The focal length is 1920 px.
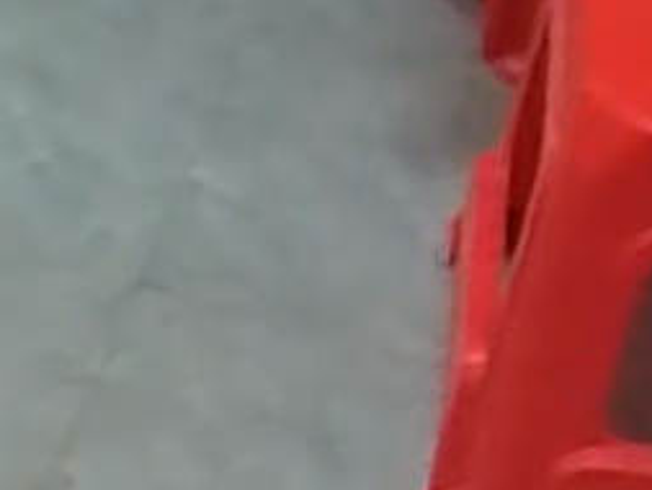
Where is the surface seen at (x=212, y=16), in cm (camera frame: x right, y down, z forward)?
(-9.6, -19.4, 163.4)

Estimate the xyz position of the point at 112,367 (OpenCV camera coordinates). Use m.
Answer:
(-0.144, 0.083, 1.296)

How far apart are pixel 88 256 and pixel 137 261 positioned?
0.035 metres

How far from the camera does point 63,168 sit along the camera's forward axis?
1.429 meters

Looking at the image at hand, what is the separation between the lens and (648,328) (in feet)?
4.478

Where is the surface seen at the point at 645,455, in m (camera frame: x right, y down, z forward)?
(0.182, 0.120, 1.136)

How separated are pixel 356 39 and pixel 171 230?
0.291 metres

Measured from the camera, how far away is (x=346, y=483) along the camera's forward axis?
4.072 feet

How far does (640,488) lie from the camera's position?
114.5cm

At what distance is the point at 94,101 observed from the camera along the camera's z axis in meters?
1.477

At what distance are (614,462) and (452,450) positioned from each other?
0.370 feet

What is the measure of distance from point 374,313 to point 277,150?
186 mm

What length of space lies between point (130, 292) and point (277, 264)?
11.1 centimetres

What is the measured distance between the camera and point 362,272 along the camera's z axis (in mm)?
1379

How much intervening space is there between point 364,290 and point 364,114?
19.1 cm

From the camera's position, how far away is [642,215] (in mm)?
1039

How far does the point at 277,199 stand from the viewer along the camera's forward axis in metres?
1.432

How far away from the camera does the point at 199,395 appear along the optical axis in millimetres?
1287
